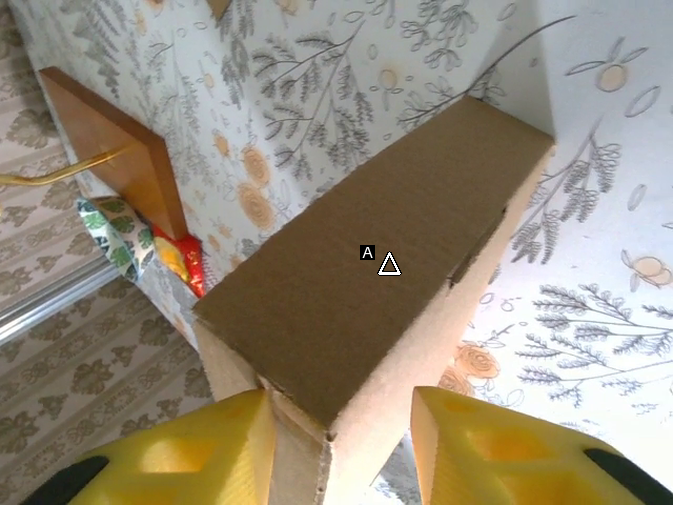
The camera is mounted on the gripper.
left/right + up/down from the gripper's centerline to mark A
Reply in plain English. 1.1 cm right and 2.6 cm up to line up with mark A.
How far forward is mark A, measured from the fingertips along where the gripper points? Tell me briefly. 2.1 cm or so.
